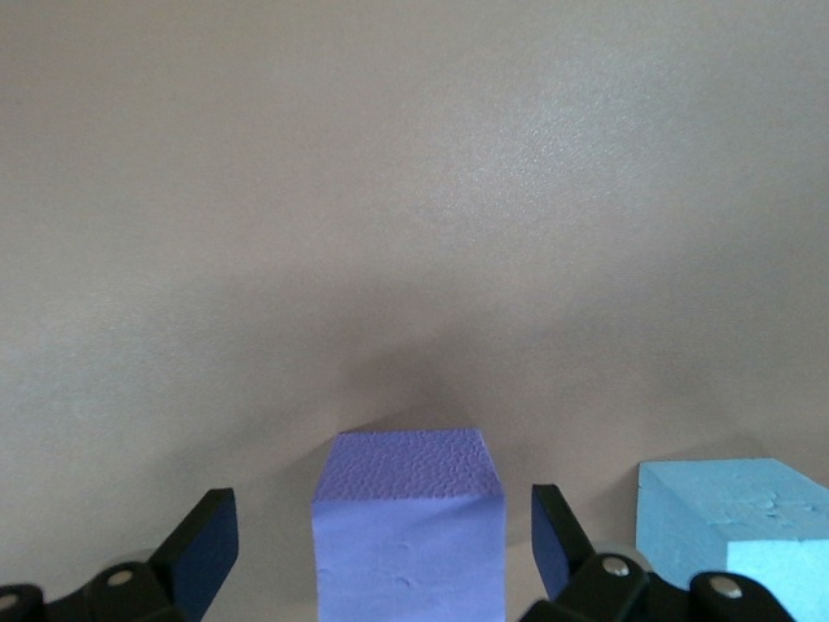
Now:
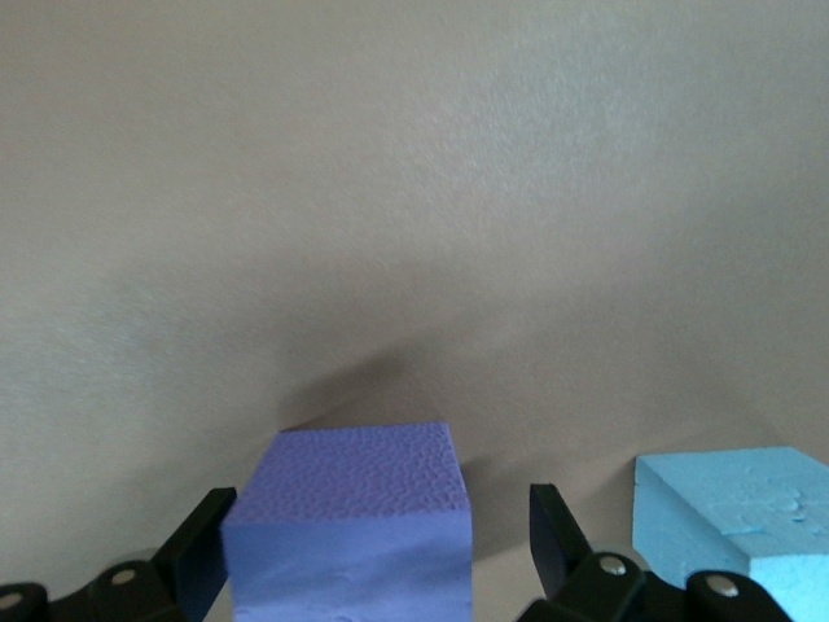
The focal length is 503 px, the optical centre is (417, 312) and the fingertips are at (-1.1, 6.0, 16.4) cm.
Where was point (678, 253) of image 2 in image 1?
[677, 291]
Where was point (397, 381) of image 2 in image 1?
[437, 393]
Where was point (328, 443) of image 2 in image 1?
[382, 443]
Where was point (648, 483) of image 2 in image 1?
[649, 486]
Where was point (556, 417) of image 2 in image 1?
[571, 427]
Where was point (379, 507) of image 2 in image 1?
[432, 491]
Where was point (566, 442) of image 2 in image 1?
[580, 449]
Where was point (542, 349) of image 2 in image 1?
[560, 369]
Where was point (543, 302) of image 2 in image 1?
[562, 330]
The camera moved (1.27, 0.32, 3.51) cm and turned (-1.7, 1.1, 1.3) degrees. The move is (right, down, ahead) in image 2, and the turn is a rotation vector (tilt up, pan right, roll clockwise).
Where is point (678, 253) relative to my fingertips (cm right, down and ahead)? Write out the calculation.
Match in image 1: (677, 291)
Lens distortion: small
With the camera's turn undone = (677, 291) rotated by (1.7, -1.1, -1.3) degrees = (665, 271)
Shift in y = 271 - 253 = 18 px
Pixels from centre = 271 - 312 = -41 px
Depth = (focal length * move down - pixels from centre * move ahead) / shift = (503 * 0.32 - (-41) * 3.51) / 18 = (160.96 - (-143.91)) / 18 = 304.87 / 18 = 16.9 cm
Right of the camera = (x - centre x) * depth / focal length = (678 - 417) * 16.9 / 503 = 8.8 cm
Down from the camera = (y - centre y) * depth / focal length = (253 - 312) * 16.9 / 503 = -2.0 cm
Offset = (right, down, depth) - fingertips = (8.8, -2.0, 16.9) - (-1.1, 6.0, 16.4) = (9.9, -8.0, 0.5) cm
Would closing now pinch that exact spot? no
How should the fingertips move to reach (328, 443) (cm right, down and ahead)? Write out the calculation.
Match in image 1: (382, 443)
Lens distortion: small
With the camera's turn undone = (382, 443) rotated by (1.7, -1.1, -1.3) degrees = (375, 428)
Shift in x = 375 - 328 = 47 px
Pixels from centre = 375 - 417 = -42 px
Depth = (focal length * move right - pixels from centre * move ahead) / shift = (503 * 1.27 - (-42) * 3.51) / 47 = (638.81 - (-147.42)) / 47 = 786.23 / 47 = 16.7 cm
Right of the camera = (x - centre x) * depth / focal length = (328 - 417) * 16.7 / 503 = -3.0 cm
Down from the camera = (y - centre y) * depth / focal length = (443 - 312) * 16.7 / 503 = 4.3 cm
Offset = (right, down, depth) - fingertips = (-3.0, 4.3, 16.7) - (-1.1, 6.0, 16.4) = (-1.9, -1.7, 0.3) cm
Would closing now pinch that exact spot? maybe
